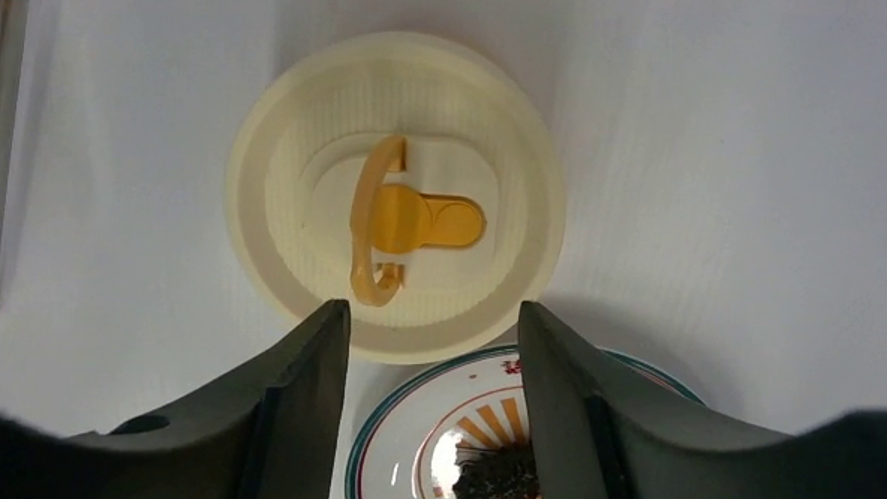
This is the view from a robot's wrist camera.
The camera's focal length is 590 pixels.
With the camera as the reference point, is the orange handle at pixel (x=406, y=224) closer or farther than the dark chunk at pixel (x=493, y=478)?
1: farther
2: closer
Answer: 2
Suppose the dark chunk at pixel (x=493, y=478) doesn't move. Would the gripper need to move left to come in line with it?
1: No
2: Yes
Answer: 1
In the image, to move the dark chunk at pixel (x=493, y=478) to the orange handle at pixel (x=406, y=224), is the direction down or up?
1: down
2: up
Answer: 2
